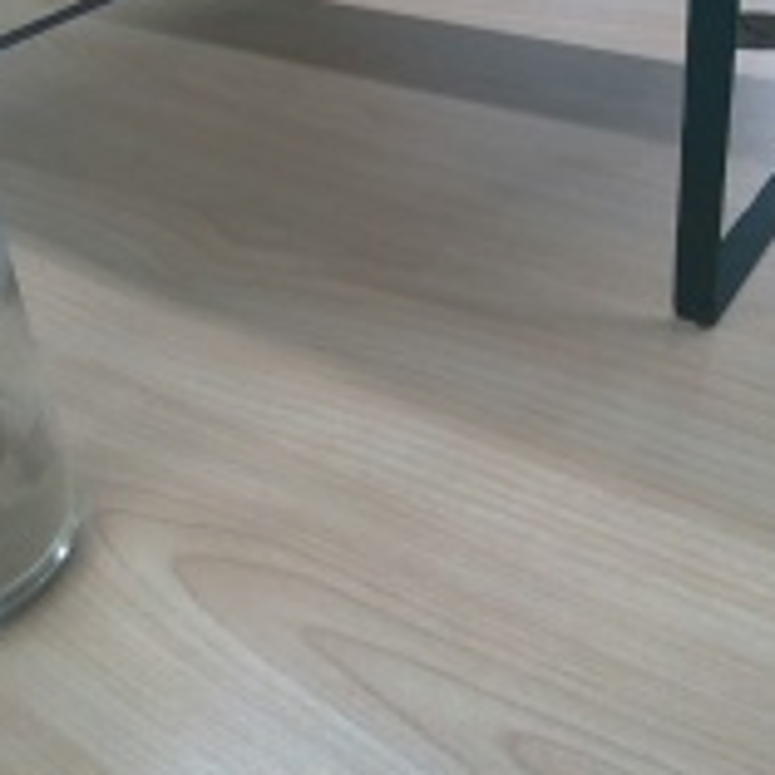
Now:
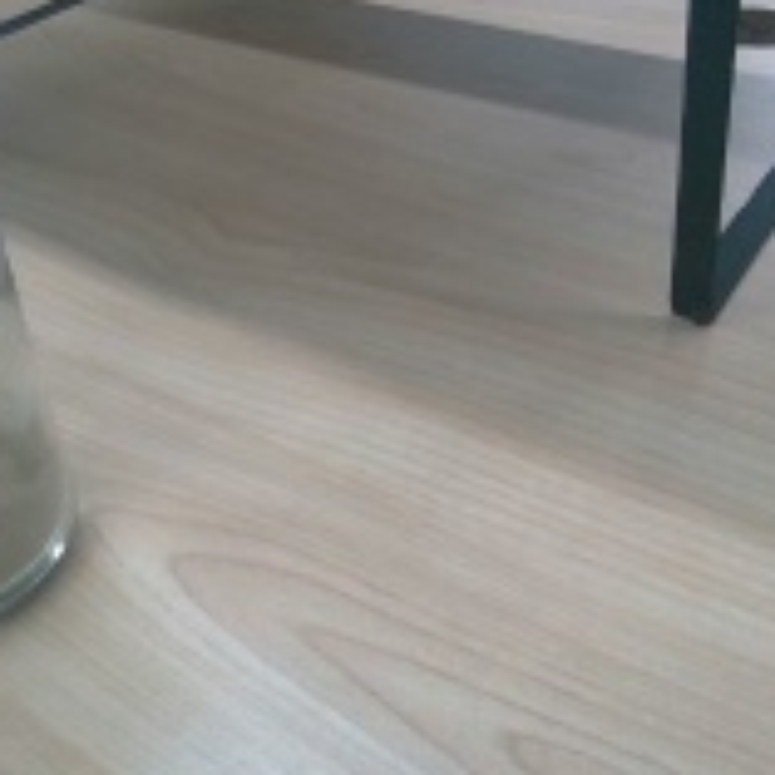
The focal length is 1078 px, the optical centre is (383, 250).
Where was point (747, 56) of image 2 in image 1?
[751, 60]
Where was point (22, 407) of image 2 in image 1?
[26, 410]
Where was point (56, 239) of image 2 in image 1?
[63, 245]
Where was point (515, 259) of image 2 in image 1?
[519, 262]
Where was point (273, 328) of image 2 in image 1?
[278, 331]
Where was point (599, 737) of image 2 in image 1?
[600, 737]
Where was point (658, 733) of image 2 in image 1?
[659, 732]
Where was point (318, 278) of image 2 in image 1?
[322, 282]
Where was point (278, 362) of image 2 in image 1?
[282, 366]
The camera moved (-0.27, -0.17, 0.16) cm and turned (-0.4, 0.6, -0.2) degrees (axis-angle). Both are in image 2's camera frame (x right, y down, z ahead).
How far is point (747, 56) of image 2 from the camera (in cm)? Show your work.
In image 1: (751, 60)
Lens distortion: small
Without the rotation = (751, 60) rotated by (0.4, -0.6, 0.2) degrees = (740, 54)
Parallax in x = 740 − 747 = -7 px, too small to triangulate
Depth ≈ 57.4 cm
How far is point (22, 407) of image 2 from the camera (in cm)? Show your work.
In image 1: (26, 410)
Lens distortion: small
Without the rotation = (26, 410) rotated by (0.4, -0.6, 0.2) degrees = (13, 402)
Parallax in x = 13 − 22 = -9 px, too small to triangulate
Depth ≈ 26.7 cm
